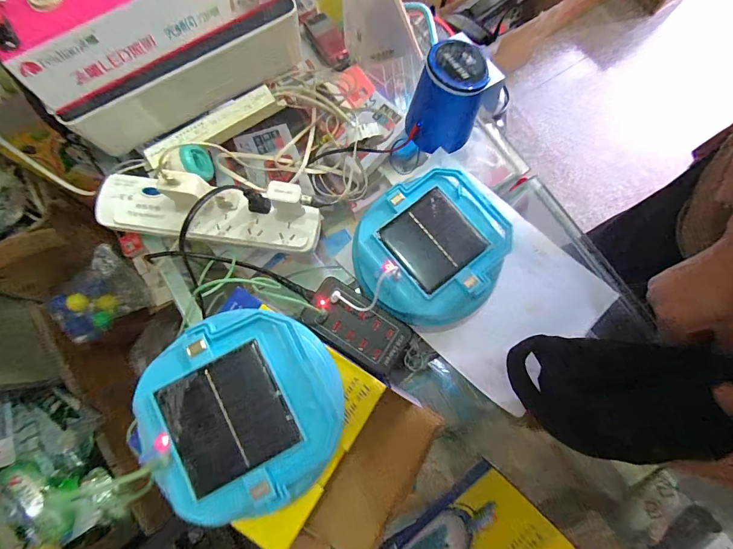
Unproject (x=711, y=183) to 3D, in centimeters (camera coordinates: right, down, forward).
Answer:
(50.0, -13.2, 54.5)

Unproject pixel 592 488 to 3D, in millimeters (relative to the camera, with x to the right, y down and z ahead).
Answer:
(345, 328, 576)

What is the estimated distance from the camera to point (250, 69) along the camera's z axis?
0.504m

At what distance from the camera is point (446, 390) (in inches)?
23.79

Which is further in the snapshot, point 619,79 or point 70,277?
point 619,79

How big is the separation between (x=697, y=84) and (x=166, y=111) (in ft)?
6.234

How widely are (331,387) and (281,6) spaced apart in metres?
0.451

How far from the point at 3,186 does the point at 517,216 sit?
921 mm

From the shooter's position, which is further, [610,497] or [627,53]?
[627,53]

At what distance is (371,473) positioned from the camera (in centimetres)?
44.1

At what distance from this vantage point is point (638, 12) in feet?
4.870

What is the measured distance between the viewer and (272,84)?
52.8cm

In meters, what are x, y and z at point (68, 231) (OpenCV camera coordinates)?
(-0.662, -0.095, 0.837)

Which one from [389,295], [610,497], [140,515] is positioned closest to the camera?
[389,295]

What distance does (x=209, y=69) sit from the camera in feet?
1.523

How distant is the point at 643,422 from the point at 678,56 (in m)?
1.819

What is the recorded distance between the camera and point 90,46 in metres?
0.392

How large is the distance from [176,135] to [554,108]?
1447mm

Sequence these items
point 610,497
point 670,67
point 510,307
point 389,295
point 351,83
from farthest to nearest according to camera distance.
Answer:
point 670,67 → point 351,83 → point 610,497 → point 510,307 → point 389,295

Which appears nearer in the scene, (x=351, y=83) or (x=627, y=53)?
(x=351, y=83)

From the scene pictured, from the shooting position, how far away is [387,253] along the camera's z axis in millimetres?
420

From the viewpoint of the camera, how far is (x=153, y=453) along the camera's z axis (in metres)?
0.302

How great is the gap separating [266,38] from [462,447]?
2.141ft
